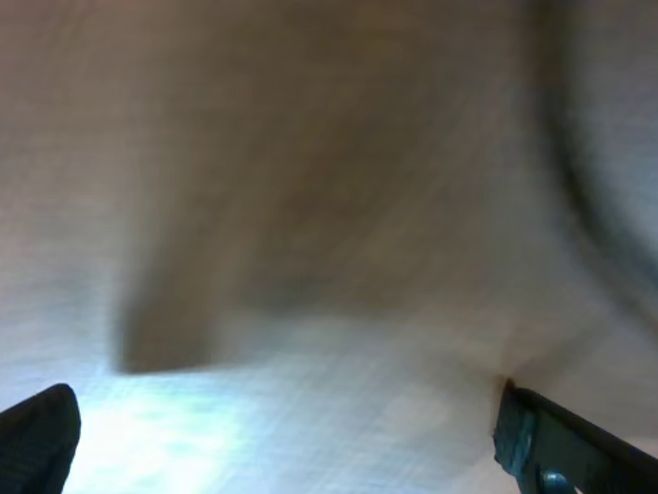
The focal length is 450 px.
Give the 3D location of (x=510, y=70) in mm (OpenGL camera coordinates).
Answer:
(34, 33, -86)

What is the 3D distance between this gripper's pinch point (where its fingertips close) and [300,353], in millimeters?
12

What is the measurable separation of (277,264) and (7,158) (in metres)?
0.066

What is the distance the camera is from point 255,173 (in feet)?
0.304

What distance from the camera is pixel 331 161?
9.1 cm

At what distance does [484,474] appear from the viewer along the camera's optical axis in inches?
4.15

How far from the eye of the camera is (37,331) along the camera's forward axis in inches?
4.06

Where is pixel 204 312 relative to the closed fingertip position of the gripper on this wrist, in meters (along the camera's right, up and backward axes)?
(-0.021, 0.020, -0.005)

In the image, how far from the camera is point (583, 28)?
84mm

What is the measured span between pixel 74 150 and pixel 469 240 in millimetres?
87

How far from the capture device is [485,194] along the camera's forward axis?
9.2 centimetres

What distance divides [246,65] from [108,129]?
3.3cm

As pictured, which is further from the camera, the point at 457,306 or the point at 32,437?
the point at 457,306

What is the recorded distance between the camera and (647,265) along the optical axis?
0.305ft

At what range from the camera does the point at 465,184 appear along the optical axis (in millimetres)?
91

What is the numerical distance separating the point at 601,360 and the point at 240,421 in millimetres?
81

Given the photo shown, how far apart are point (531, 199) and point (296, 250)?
0.159ft

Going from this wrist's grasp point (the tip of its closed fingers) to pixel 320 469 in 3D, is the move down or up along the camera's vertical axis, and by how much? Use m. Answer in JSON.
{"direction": "down", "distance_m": 0.019}

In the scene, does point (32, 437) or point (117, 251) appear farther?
point (117, 251)

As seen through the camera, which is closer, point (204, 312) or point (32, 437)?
point (32, 437)

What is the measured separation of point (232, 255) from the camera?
9.7cm

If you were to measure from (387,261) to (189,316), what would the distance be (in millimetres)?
46

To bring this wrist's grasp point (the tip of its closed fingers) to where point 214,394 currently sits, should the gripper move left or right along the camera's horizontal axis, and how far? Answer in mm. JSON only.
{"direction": "left", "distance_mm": 20}

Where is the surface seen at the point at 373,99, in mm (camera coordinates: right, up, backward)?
(9, 29, -88)

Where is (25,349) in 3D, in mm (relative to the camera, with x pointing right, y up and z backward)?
(-76, -25, -104)
